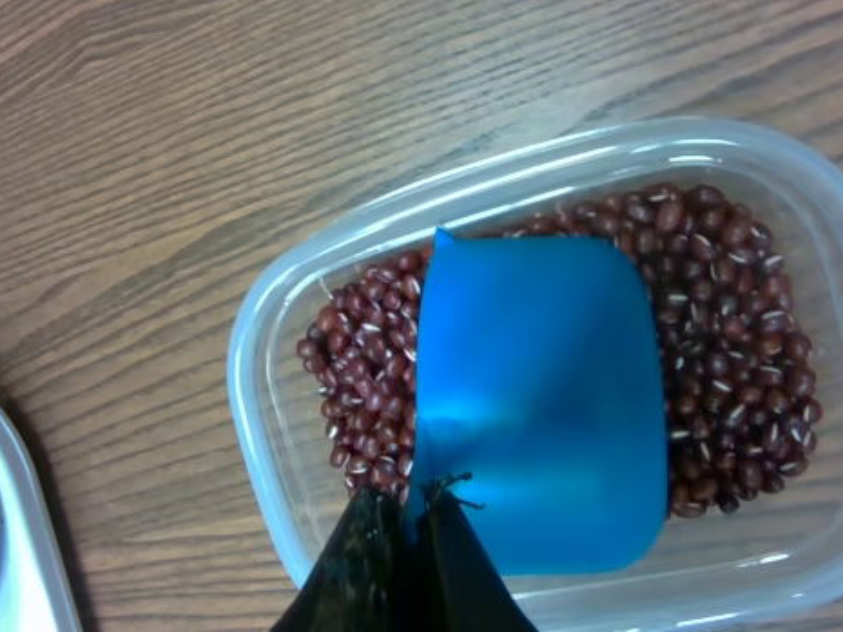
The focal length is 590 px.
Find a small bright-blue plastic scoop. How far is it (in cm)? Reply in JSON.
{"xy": [539, 375], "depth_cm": 11.2}
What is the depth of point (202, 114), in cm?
23.1
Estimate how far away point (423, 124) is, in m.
0.211
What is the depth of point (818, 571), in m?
0.130
